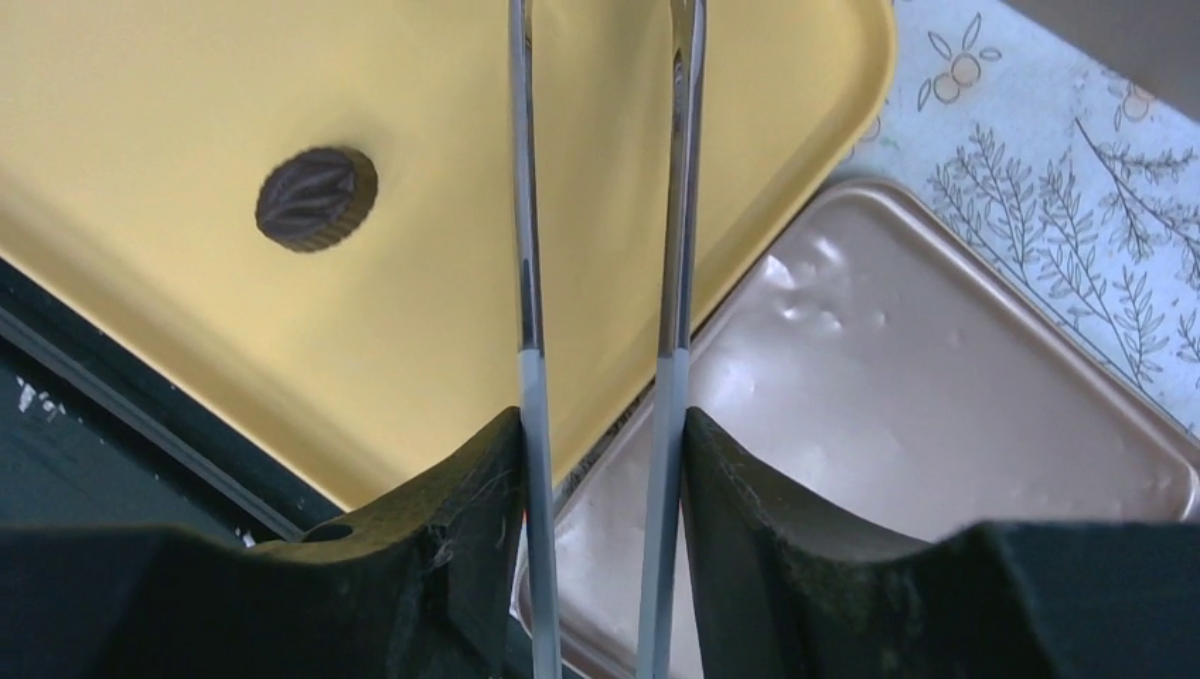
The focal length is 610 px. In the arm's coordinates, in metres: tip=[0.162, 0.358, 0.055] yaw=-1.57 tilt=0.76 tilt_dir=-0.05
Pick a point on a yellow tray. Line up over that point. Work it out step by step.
Yellow tray: at (343, 345)
Spot straight below the gripper: (598, 387)
Gap right in the image ≈ -0.079 m
Gap up in the image ≈ 0.014 m
Image right, in the arm's axes = (cos(yaw), sin(yaw)) = (cos(-1.57), sin(-1.57)) = (0.001, -1.000)
Image up, in the arm's axes = (-sin(yaw), cos(yaw)) = (1.000, 0.001)
Move = gap right × image right + gap up × image up = -0.079 × (0.001, -1.000) + 0.014 × (1.000, 0.001) = (0.014, 0.079) m
Target = tip + move = (0.162, 0.358) + (0.014, 0.079) = (0.176, 0.437) m
Distance to move = √(0.014² + 0.079²) = 0.080 m
Lined up before moving (within 0.02 m)? 0.080 ≥ 0.02, so no
